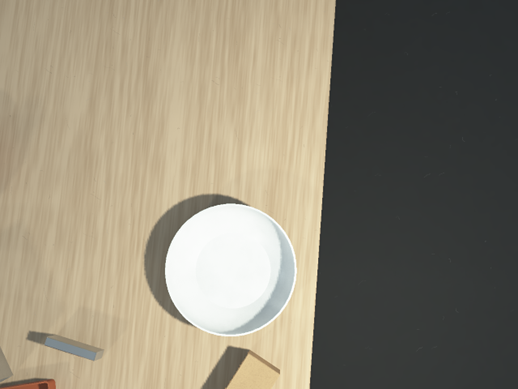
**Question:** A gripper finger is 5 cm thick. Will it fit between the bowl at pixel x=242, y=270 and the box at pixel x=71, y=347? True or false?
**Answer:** true

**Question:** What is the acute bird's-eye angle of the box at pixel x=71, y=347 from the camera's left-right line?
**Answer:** 17°

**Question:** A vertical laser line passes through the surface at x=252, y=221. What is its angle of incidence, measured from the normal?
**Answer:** 44°

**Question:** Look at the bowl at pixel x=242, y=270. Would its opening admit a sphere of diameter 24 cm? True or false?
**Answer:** false

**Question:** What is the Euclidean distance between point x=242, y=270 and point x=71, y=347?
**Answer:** 20 cm

